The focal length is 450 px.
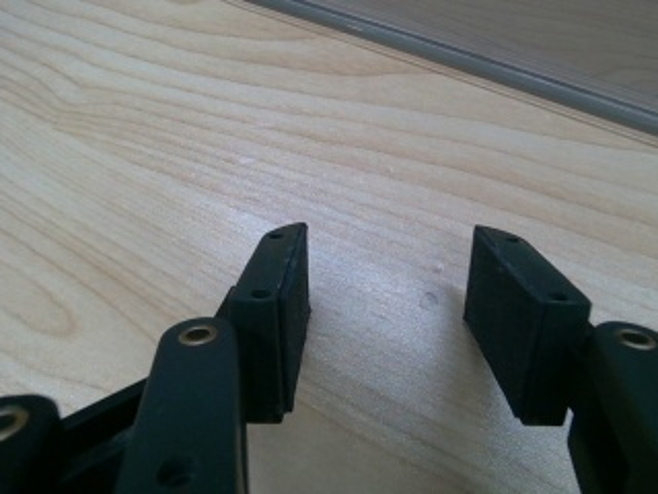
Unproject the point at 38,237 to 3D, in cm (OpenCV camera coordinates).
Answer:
(-8.0, -0.3, 12.7)

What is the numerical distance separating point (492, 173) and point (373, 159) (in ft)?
0.120

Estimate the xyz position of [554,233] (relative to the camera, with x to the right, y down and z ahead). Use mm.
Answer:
(64, -4, 123)

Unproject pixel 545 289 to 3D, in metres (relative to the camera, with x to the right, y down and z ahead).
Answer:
(0.035, 0.007, 0.070)

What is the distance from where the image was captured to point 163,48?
0.165 metres

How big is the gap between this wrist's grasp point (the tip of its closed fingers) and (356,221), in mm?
21

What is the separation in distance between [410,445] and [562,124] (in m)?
0.111

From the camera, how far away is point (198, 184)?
134mm

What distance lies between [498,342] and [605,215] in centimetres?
7.1

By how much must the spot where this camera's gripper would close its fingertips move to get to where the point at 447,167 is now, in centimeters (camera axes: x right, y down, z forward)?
(2.1, -3.1, 2.3)

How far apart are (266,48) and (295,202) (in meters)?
0.070

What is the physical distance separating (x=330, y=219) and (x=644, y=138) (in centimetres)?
10.5

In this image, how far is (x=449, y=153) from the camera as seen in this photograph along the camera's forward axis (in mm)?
137

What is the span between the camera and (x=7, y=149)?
144 millimetres

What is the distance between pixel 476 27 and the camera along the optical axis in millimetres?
164

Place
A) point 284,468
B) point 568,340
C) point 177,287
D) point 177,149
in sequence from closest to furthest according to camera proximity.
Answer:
point 568,340
point 284,468
point 177,287
point 177,149

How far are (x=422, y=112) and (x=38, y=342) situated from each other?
12.7 cm

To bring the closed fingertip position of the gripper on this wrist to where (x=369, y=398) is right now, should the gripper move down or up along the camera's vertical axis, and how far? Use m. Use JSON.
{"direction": "down", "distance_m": 0.029}

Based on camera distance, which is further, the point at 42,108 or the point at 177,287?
the point at 42,108

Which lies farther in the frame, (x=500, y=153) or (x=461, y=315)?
(x=500, y=153)

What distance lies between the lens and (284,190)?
0.434 feet

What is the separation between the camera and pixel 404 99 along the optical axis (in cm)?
14.9

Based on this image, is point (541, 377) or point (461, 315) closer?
point (541, 377)

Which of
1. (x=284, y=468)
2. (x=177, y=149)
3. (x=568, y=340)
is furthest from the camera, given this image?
(x=177, y=149)

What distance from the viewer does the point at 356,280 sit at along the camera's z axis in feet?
0.387

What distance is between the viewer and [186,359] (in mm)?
63

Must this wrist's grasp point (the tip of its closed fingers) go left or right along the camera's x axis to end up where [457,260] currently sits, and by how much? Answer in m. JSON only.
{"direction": "right", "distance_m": 0.020}
